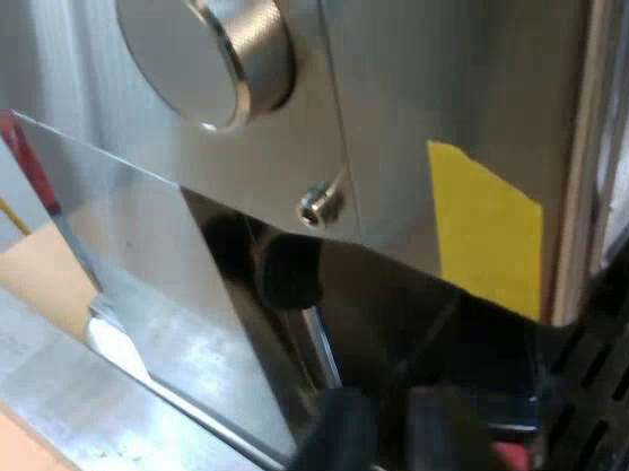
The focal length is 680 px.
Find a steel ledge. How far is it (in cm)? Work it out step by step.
Position in the image: (112, 451)
Endpoints: (80, 468), (138, 384)
Apparent span = sqrt((138 - 80)^2 + (468 - 384)^2) = 102 px
Actual span: about 5.2 cm
Depth = focal length * actual span / apparent span = 680 * 5.2 / 102 = 34.7 cm
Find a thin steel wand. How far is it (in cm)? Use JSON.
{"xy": [320, 345], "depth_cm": 27.9}
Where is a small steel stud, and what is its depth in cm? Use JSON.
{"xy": [320, 202], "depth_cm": 17.4}
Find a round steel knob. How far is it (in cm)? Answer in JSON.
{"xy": [210, 51], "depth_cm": 14.2}
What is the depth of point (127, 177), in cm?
23.6
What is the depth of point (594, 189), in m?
0.13
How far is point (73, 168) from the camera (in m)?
0.26
